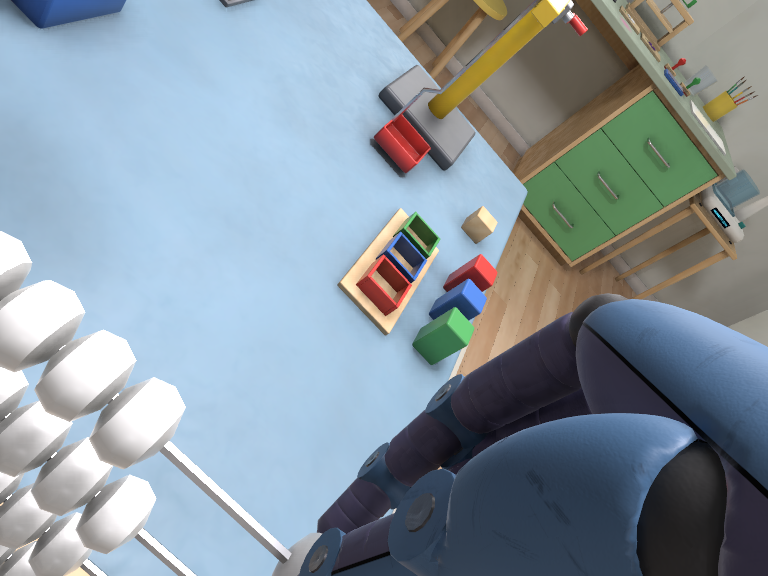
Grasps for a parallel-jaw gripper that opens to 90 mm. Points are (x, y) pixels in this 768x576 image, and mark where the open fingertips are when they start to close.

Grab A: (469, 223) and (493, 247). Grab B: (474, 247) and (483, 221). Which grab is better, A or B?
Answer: B

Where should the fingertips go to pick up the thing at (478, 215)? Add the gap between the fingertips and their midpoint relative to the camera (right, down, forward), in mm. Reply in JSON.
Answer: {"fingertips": [[461, 214], [486, 241]], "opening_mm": 57, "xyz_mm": [138, -92, 915]}

